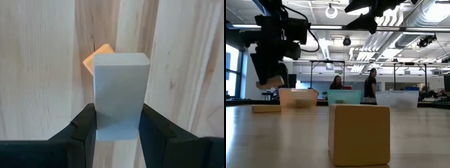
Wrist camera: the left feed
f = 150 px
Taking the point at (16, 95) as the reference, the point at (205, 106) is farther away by nine centimetres.
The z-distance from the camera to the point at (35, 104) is fifteen centimetres.
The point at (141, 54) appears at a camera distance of nine centimetres.
